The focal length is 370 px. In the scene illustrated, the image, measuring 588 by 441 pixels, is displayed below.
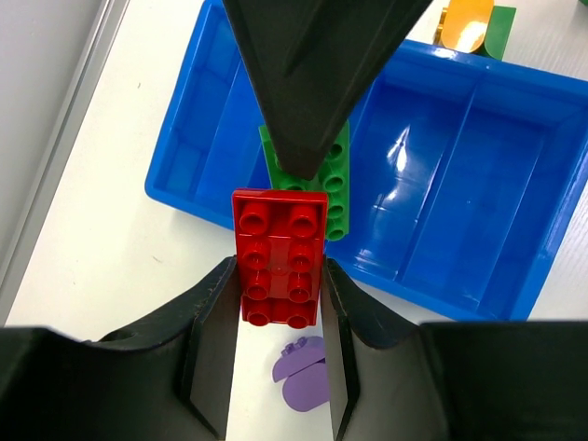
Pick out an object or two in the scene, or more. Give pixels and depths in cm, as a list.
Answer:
- green brick (336, 187): 13.6 cm
- red brick (280, 257): 13.3 cm

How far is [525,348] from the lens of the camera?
32mm

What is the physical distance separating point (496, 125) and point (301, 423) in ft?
1.21

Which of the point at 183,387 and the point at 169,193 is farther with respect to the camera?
the point at 169,193

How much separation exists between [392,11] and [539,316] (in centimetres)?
35.2

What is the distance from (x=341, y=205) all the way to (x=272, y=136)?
1.59 inches

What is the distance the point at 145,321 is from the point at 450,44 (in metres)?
0.36

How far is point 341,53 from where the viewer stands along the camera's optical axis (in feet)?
0.33

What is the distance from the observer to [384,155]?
37.3cm

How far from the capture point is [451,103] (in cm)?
35.4

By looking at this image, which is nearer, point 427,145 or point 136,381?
point 136,381

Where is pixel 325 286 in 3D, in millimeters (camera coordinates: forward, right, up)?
(117, 10, -21)

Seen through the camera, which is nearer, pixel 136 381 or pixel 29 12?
pixel 136 381

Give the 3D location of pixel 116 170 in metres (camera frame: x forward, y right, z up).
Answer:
(0.458, -0.222, 0.063)

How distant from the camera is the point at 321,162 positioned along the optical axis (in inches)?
4.87

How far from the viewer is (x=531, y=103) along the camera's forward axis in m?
0.30

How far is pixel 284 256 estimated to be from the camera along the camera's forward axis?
13.3 cm

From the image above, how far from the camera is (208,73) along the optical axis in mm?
367
